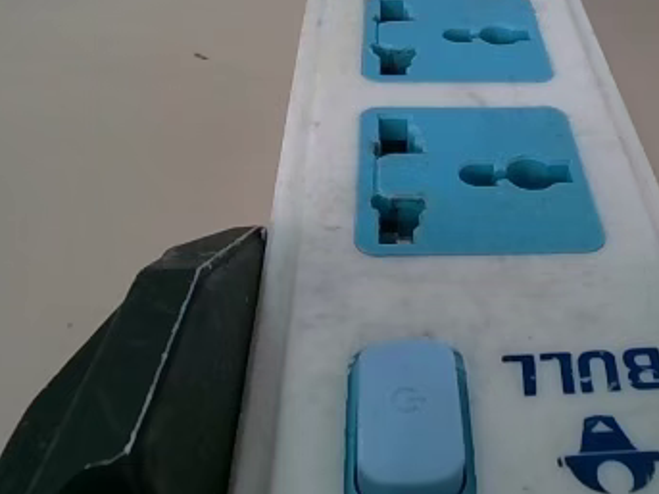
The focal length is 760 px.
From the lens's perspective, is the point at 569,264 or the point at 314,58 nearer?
the point at 569,264

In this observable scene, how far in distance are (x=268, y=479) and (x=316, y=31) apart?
8.3 cm

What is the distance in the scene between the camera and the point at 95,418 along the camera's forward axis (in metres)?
0.06

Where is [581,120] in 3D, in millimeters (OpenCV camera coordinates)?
(38, -19, 110)

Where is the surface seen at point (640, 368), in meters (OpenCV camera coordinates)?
(0.033, 0.013, 0.078)

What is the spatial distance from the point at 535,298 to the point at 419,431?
22 millimetres

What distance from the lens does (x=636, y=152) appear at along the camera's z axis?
0.11 metres

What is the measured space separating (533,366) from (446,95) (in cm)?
5.0

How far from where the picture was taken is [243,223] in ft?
0.50

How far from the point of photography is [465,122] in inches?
4.29

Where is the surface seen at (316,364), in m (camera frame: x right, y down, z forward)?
(-0.001, 0.012, 0.082)

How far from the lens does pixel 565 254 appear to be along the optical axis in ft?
0.29

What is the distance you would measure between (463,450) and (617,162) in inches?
2.06

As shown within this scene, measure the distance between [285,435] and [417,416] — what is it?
0.53 inches

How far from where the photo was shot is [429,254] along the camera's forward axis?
90 millimetres

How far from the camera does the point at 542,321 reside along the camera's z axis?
0.272 ft

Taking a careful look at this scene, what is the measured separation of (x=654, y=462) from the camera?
0.07 metres

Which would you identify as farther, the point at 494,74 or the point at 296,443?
the point at 494,74

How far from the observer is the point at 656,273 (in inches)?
3.46

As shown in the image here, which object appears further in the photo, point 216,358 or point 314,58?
point 314,58

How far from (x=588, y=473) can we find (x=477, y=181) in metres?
0.04
